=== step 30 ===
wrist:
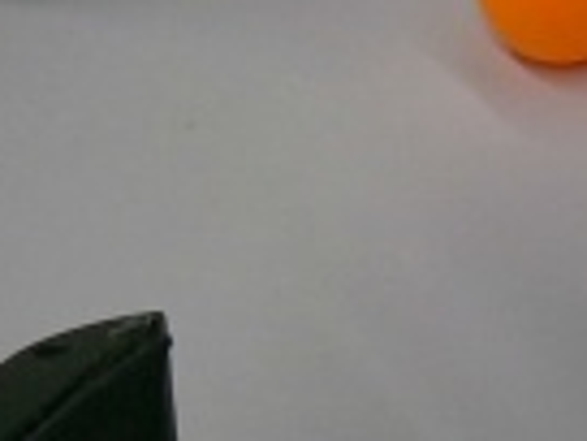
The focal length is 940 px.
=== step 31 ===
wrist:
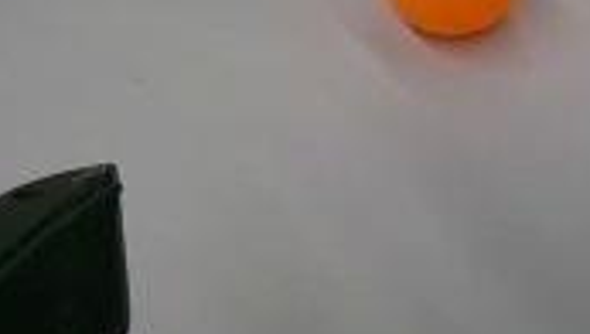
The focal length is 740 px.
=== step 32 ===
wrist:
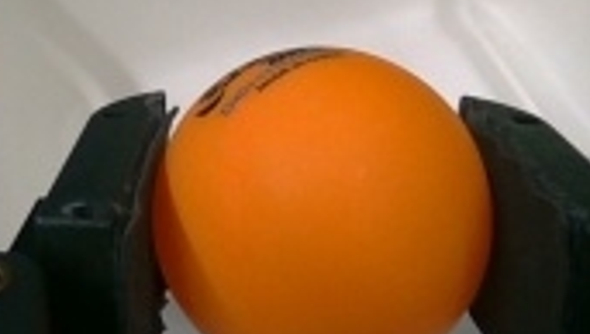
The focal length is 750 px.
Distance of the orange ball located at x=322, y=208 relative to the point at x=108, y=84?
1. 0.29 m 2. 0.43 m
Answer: 1
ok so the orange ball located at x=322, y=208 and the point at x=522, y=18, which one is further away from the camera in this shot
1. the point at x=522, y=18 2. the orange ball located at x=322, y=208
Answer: 1
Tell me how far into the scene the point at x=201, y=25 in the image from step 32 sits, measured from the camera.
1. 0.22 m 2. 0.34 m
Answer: 2
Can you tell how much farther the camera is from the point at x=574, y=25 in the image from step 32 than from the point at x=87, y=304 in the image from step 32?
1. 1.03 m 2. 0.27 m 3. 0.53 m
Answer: 2
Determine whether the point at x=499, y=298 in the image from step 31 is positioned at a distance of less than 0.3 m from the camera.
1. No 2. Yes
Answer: 2
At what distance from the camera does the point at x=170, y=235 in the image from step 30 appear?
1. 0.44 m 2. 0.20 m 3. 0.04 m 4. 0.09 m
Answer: 2
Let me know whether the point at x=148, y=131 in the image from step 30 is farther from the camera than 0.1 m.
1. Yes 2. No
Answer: 1
